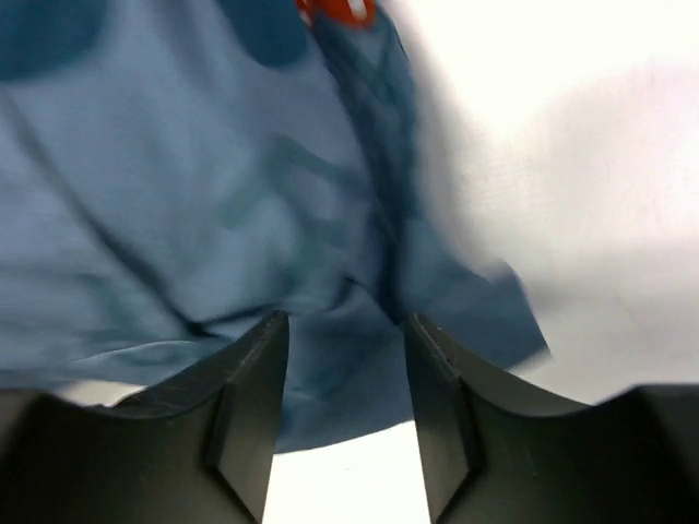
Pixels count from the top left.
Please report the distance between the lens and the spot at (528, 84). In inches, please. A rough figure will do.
8 inches from the camera.

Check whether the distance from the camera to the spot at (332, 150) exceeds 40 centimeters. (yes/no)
No.

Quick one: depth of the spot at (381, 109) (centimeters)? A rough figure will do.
That's 19 centimeters.

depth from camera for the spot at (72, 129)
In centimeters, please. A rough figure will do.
I'd say 16 centimeters.

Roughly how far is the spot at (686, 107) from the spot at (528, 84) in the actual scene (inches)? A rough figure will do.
It's about 3 inches.

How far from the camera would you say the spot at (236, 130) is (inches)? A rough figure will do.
Depth: 7 inches.

